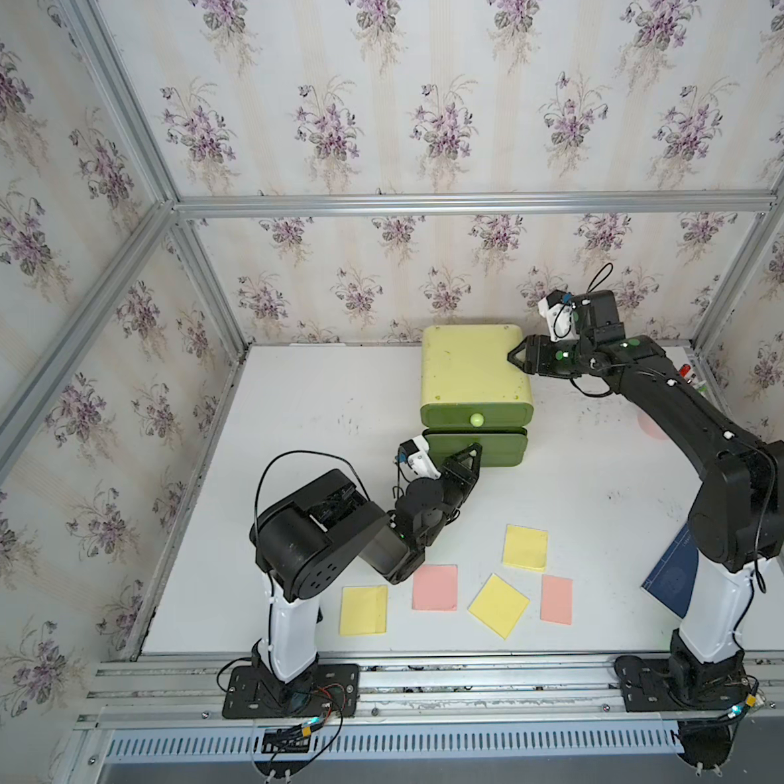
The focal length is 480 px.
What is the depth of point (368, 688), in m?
0.76
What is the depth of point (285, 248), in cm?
106.2
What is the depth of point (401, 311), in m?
1.19
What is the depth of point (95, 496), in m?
0.78
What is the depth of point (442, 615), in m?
0.83
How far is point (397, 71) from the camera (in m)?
0.82
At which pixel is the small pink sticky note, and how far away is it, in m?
(557, 597), 0.851 m
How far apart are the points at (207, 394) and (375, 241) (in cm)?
52.8
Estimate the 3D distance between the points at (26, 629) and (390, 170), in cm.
92.2
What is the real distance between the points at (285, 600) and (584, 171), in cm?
89.5
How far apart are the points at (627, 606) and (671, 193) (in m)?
0.80
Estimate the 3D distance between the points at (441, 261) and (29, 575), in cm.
89.1
